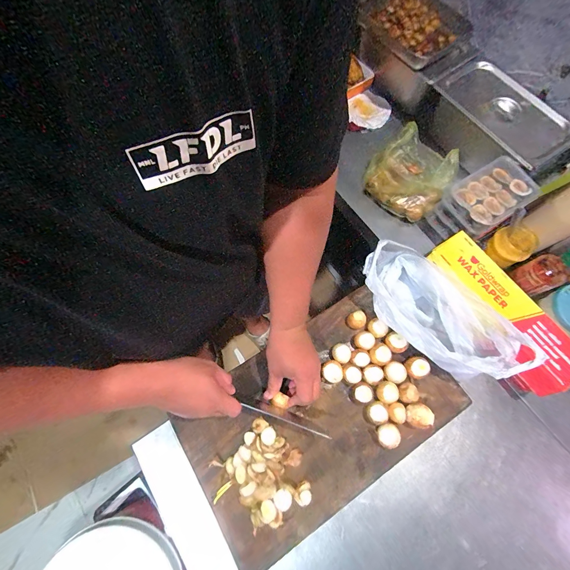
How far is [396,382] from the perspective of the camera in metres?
0.570

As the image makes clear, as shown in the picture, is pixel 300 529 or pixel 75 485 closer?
pixel 300 529

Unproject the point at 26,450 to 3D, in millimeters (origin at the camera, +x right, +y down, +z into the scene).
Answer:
(-1109, 709, 1286)

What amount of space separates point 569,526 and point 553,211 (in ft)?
1.889

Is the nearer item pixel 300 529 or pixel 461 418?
pixel 300 529

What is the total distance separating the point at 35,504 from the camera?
1188mm

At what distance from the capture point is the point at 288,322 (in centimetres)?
50.9

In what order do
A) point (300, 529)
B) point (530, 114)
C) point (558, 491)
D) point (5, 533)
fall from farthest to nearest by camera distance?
point (5, 533) → point (530, 114) → point (558, 491) → point (300, 529)

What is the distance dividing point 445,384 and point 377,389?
0.465 feet

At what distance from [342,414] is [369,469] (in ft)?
0.324

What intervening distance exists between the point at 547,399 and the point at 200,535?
2.386ft

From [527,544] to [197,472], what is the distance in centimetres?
60.3

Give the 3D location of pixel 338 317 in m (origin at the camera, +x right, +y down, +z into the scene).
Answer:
(0.115, 0.071, 0.646)

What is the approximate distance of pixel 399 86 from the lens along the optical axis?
86.7cm

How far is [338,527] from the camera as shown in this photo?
1.779 ft

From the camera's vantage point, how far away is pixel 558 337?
57.3 cm

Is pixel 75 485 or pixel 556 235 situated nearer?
pixel 556 235

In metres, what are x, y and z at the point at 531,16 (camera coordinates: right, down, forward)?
(0.546, -0.594, 0.664)

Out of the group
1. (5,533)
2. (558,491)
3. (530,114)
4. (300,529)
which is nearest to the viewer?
(300,529)

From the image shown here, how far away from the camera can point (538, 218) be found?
59.0 cm

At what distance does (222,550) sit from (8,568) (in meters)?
1.289

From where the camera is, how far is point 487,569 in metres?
0.519

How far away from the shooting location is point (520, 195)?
0.637 meters
